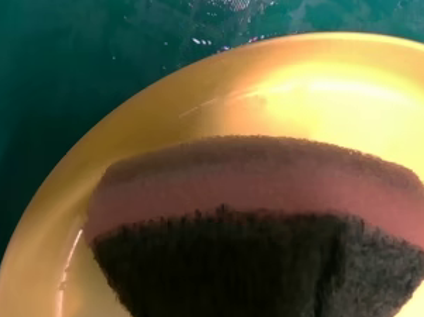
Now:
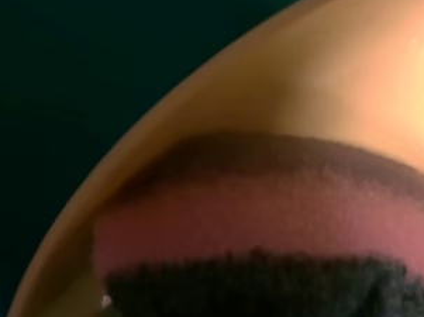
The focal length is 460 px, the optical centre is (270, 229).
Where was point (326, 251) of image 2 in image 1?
moved
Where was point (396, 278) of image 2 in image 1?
moved
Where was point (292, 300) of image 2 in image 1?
moved
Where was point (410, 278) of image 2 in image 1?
moved
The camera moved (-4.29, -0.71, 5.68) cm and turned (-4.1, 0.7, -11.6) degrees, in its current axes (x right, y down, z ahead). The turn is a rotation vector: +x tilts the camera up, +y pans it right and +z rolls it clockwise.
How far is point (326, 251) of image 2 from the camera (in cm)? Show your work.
Same point in image 1: it moved, so can't triangulate
Estimated depth ~ 6.7 cm
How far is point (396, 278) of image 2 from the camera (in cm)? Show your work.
Same point in image 1: it moved, so can't triangulate
Estimated depth ~ 7.1 cm
